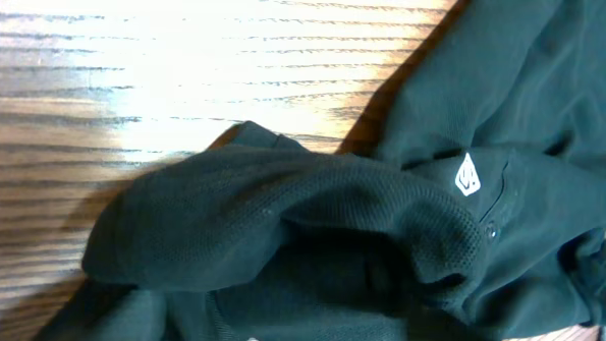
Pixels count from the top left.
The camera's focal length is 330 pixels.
Relative to the gripper, the white logo at pixel (467, 175) is on the right.
Along the gripper's pointing direction, the white logo at pixel (467, 175) lies ahead of the fingertips by 9 centimetres.
